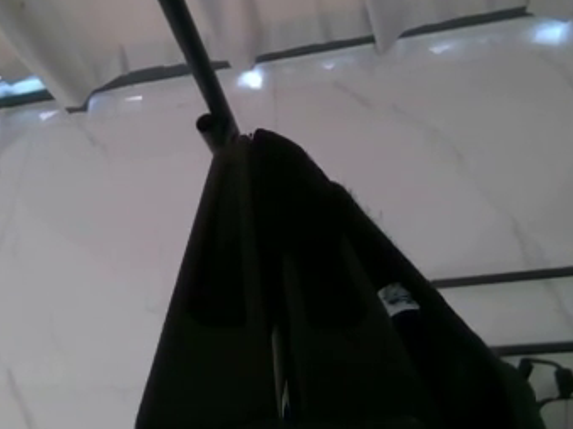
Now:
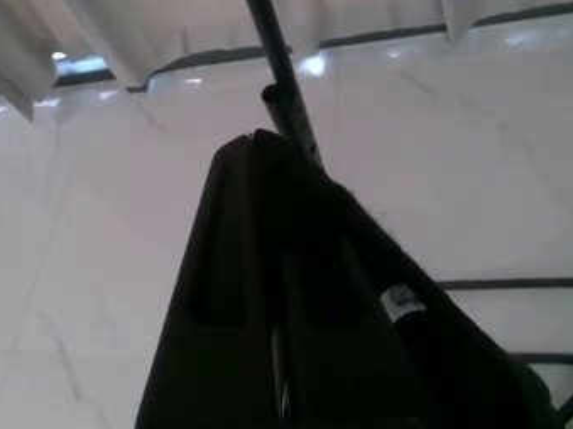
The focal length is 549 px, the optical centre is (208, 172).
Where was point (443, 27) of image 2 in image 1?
[372, 39]
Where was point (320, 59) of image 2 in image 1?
[257, 74]
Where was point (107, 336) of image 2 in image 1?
[58, 364]
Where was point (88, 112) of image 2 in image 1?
[28, 134]
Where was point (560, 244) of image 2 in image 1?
[489, 242]
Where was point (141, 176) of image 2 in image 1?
[85, 197]
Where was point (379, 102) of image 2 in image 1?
[316, 113]
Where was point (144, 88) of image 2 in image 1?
[84, 108]
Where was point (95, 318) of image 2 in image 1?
[45, 346]
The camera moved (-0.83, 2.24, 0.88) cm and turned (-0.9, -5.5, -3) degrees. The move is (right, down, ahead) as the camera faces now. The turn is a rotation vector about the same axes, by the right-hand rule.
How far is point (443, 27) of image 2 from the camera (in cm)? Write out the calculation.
Match in image 1: (372, 39)
Lens distortion: small
Without the rotation = (372, 39) rotated by (0.9, 5.5, 3) degrees = (439, 36)
Shift in y = 36 − 27 = 9 px, too small to triangulate
Estimated depth ≈ 143.5 cm
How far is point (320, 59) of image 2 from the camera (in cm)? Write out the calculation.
Match in image 1: (257, 74)
Lens distortion: small
Without the rotation = (257, 74) rotated by (0.9, 5.5, 3) degrees = (316, 68)
Shift in y = 68 − 59 = 9 px, too small to triangulate
Estimated depth ≈ 156.5 cm
